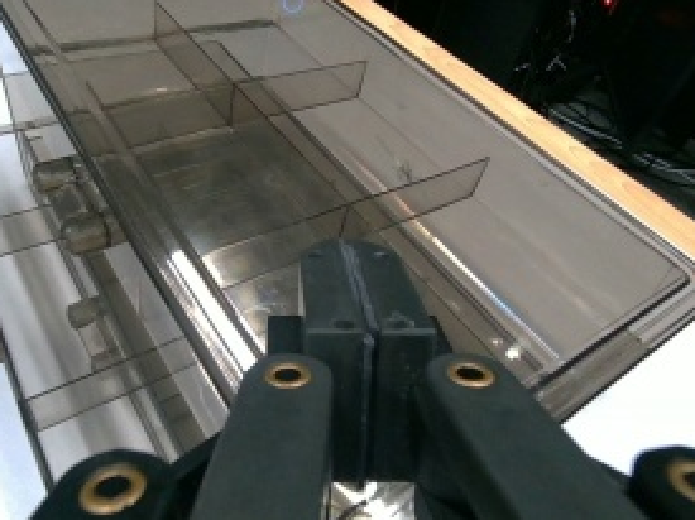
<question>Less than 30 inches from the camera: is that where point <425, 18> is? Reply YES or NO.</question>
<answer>NO.</answer>
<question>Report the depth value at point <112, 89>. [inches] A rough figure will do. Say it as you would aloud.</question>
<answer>Nine inches.</answer>
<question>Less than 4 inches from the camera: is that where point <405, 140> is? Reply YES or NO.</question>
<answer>NO.</answer>
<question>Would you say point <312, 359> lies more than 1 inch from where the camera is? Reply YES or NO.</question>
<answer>YES.</answer>
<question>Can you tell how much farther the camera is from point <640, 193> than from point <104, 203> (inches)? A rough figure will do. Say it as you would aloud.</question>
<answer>Eleven inches.</answer>
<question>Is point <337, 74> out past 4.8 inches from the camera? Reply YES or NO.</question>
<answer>YES.</answer>
